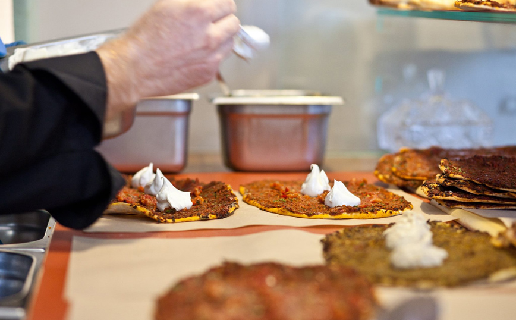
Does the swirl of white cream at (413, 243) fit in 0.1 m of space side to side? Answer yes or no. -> yes
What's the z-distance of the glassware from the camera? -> 1.201 m
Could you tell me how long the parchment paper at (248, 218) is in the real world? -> 0.385 m
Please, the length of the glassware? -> 0.190 m
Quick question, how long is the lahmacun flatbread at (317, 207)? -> 0.193 m
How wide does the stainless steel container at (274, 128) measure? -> 0.154 m
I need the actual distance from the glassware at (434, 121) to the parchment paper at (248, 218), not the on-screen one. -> 0.543 m
